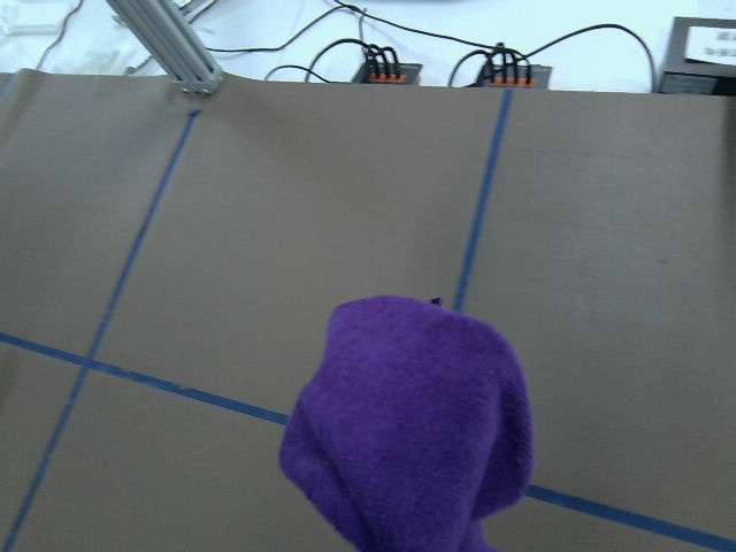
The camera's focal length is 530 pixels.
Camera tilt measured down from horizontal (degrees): 62
